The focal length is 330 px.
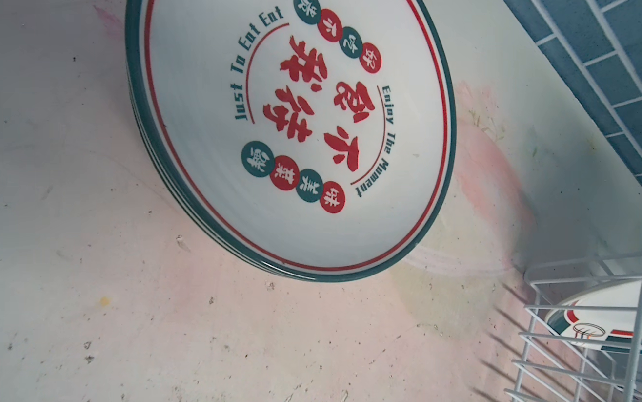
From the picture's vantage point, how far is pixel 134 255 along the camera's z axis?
0.18 m

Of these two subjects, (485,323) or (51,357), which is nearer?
(51,357)

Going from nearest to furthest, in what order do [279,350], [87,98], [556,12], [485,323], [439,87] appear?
[87,98] < [279,350] < [439,87] < [485,323] < [556,12]

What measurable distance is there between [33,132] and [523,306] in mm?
419

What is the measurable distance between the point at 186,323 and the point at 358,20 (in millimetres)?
203

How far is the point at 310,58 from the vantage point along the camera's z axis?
0.686ft

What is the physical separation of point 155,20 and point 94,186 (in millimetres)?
82

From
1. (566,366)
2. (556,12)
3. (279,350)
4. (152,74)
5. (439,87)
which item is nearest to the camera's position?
(152,74)

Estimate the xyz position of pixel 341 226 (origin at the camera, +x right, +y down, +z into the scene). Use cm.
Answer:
(1.3, 1.6, 19.9)

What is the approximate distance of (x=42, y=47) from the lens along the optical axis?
175 millimetres

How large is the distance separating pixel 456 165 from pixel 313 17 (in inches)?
7.12

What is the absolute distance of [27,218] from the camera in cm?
16.0

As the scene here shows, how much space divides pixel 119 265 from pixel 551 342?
1.429 ft

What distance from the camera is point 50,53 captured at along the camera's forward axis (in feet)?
0.58

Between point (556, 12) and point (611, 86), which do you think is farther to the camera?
point (611, 86)

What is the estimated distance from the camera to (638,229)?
507 millimetres

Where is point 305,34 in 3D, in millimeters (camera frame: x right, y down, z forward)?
(-9, -91, 209)

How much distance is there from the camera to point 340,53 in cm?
22.0

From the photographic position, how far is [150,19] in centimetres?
15.2

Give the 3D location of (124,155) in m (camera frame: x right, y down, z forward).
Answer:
(-0.104, -0.021, 0.183)

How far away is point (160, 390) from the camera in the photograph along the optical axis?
17.3 centimetres

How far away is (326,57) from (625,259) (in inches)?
21.75
